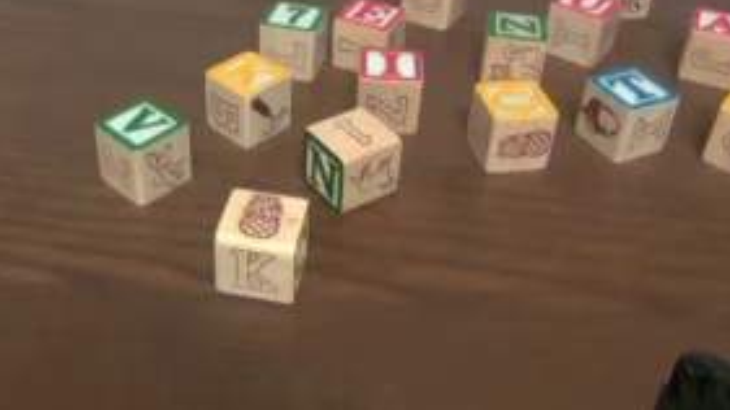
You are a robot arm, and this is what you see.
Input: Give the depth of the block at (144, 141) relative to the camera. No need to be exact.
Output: Depth: 0.35 metres.
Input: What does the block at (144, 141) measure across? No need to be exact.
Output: That'd be about 0.04 metres.
